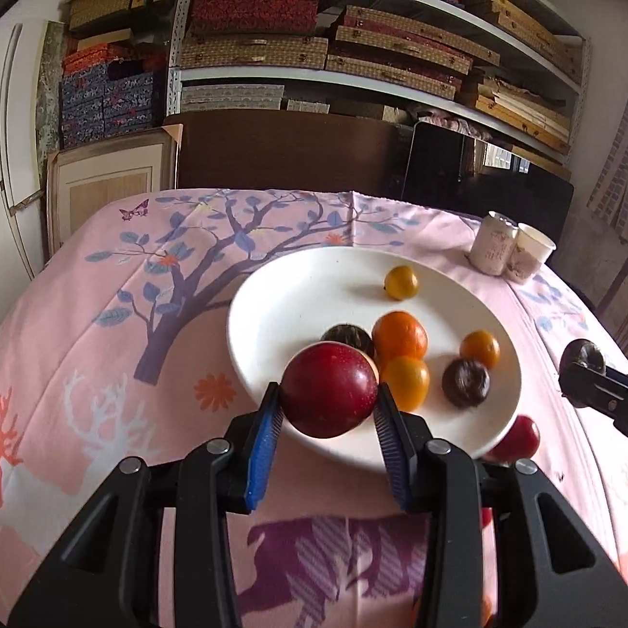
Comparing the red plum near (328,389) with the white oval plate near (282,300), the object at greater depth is the white oval plate.
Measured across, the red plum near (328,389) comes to 3.6 cm.
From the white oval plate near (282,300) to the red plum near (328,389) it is 18.5 cm.
